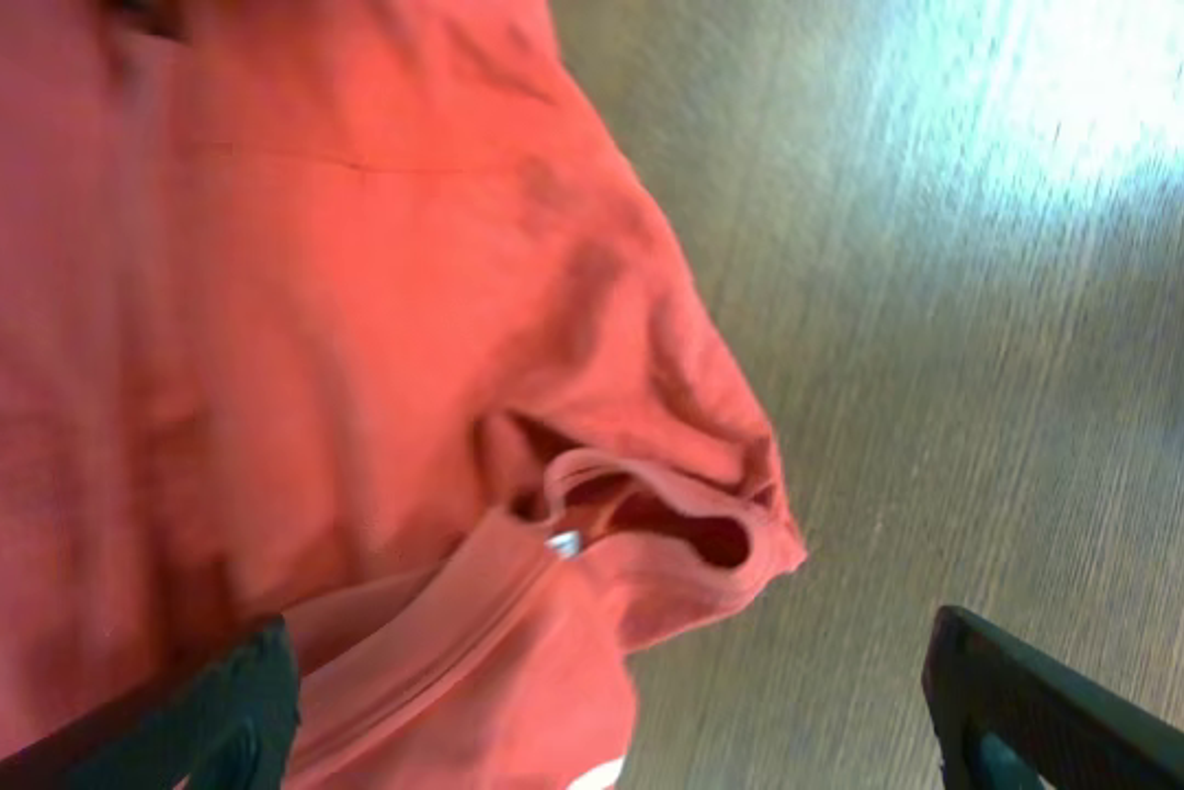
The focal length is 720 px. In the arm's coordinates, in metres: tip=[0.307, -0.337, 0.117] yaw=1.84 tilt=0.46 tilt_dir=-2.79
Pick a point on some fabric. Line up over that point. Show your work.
Fabric: pixel (323, 360)
Spot straight below the gripper: (626, 518)
Error right in the image: about -0.081 m
Error up in the image: about 0.042 m
Image right, in the arm's axes = (cos(yaw), sin(yaw)) = (cos(1.84), sin(1.84)) = (-0.266, 0.964)
Image up, in the arm's axes = (-sin(yaw), cos(yaw)) = (-0.964, -0.266)
Move = error right * image right + error up * image up = -0.081 * (-0.266, 0.964) + 0.042 * (-0.964, -0.266) = (-0.019, -0.089) m
New position = tip + move = (0.307, -0.337) + (-0.019, -0.089) = (0.288, -0.426) m
Distance to move = sqrt((-0.019)^2 + (-0.089)^2) = 0.091 m
Lined up before moving (within 0.02 m)? 0.091 >= 0.02, so no
